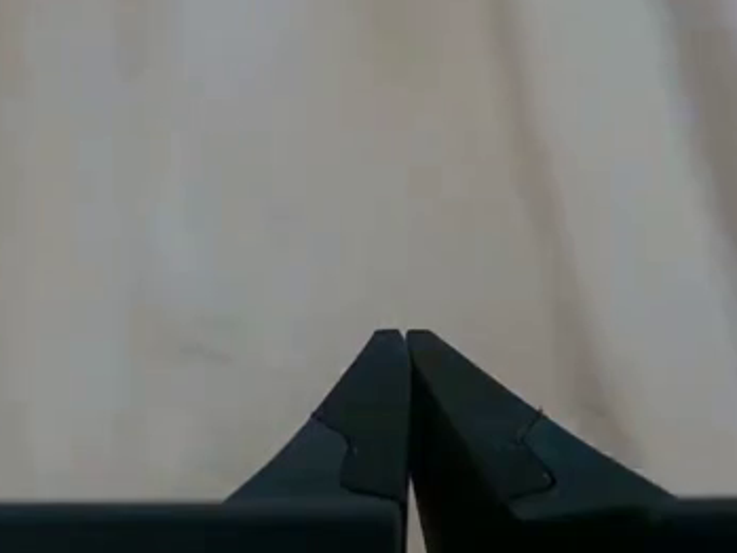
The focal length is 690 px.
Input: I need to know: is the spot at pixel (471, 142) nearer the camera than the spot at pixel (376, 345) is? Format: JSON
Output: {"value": false}
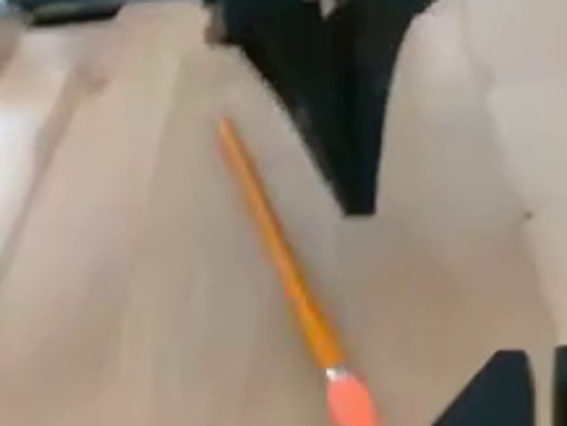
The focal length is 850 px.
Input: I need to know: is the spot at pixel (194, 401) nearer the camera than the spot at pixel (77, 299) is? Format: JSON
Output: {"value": true}
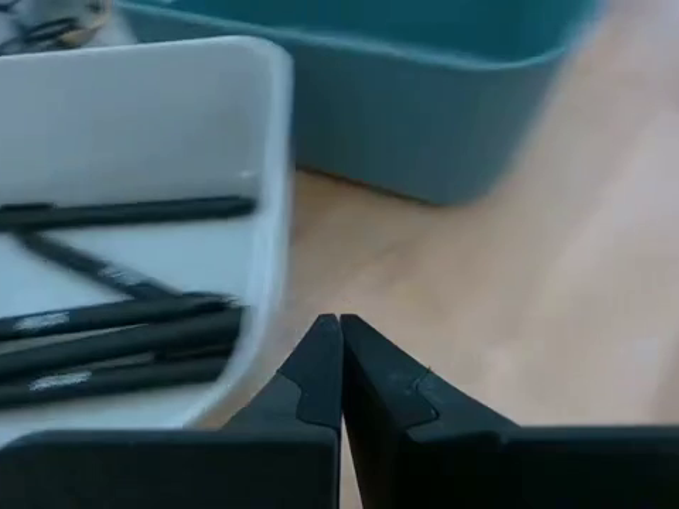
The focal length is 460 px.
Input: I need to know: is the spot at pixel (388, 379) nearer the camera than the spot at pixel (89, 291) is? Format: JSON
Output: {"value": true}
